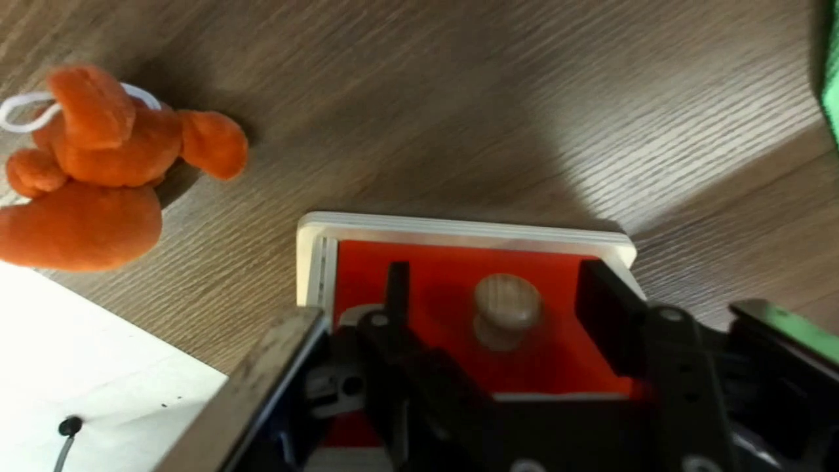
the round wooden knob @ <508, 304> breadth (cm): 2
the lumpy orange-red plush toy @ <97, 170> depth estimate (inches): 6
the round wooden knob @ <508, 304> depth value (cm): 16
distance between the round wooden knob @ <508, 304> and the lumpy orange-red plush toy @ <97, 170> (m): 0.13
